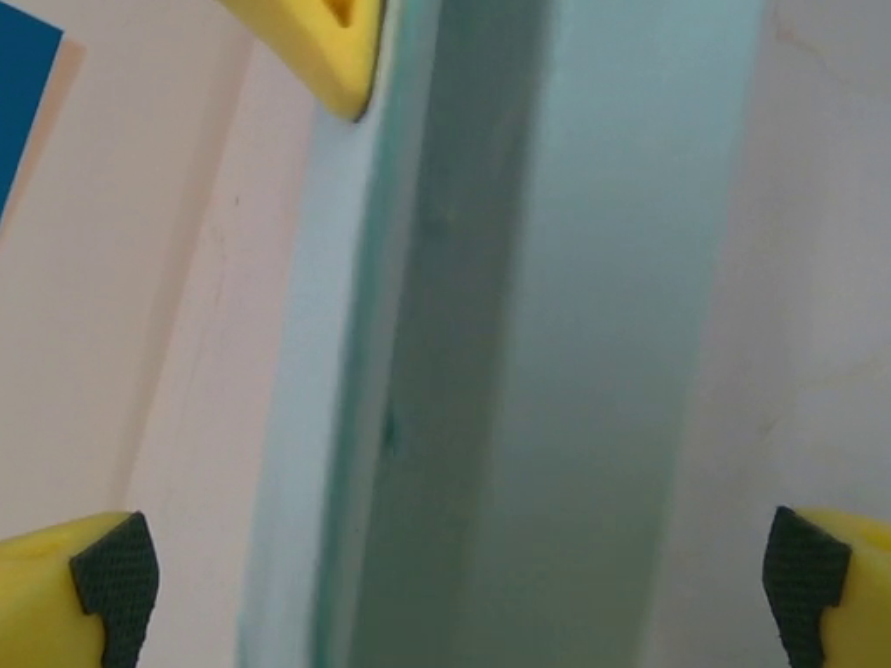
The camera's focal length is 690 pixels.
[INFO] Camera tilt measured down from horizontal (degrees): 41
